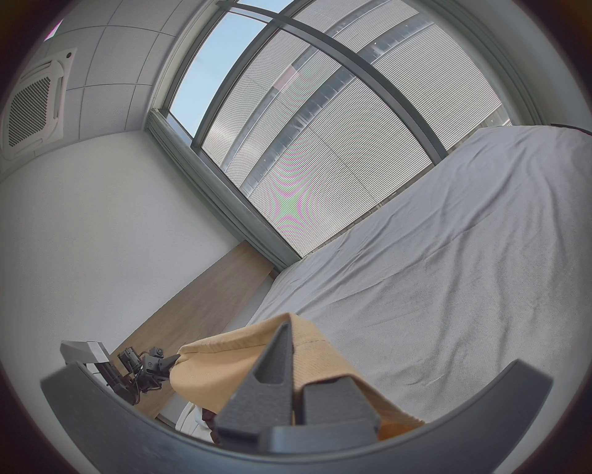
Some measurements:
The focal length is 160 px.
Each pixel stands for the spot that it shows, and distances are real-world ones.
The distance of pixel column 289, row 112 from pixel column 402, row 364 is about 147 centimetres.
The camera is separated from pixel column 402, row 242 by 51 centimetres.
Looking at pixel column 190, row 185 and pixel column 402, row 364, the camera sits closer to pixel column 402, row 364.
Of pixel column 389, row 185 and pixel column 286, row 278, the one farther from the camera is pixel column 286, row 278.
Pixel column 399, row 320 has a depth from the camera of 29 centimetres.
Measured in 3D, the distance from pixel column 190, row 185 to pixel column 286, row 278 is 138 centimetres.
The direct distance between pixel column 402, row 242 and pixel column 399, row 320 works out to 31 centimetres.
